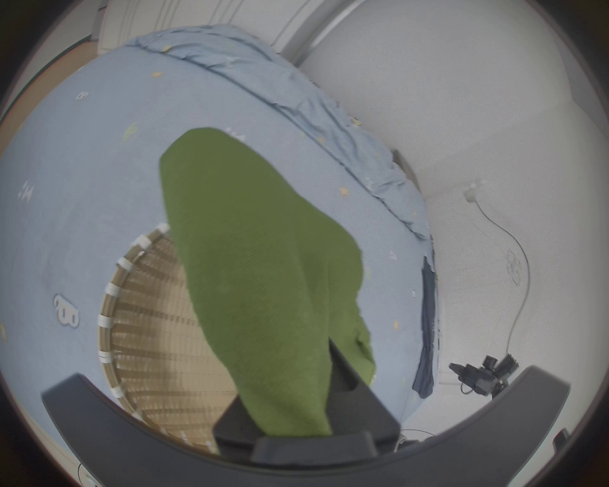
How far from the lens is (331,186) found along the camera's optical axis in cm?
43.7

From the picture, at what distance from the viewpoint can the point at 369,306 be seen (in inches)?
15.67

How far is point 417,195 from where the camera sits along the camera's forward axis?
2.797ft

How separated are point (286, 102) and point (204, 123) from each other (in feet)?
0.88

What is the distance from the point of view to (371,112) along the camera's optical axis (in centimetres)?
110.6

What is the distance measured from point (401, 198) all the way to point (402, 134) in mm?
1042

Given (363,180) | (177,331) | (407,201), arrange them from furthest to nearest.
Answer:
(407,201) → (363,180) → (177,331)

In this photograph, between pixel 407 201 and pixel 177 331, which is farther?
pixel 407 201

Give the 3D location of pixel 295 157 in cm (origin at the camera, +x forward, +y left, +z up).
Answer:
(38.0, 2.3, 21.4)

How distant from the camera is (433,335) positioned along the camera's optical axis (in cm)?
69.8

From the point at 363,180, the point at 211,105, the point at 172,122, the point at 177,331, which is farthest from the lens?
the point at 363,180

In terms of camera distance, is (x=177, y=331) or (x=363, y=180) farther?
(x=363, y=180)

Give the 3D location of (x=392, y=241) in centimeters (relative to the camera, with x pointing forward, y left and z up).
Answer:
(59.5, -34.4, 1.0)

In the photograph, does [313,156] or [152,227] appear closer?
[152,227]

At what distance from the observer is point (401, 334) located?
0.48 meters

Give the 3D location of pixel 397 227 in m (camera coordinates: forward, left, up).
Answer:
(0.674, -0.414, 0.072)

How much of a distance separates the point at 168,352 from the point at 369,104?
5.656 ft

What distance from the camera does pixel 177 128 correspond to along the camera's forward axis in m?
0.22

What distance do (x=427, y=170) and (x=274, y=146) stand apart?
5.960 ft

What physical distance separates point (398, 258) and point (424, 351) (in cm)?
48.0

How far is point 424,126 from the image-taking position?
1064mm

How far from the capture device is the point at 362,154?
0.53 m

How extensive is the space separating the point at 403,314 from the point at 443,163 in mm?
1674
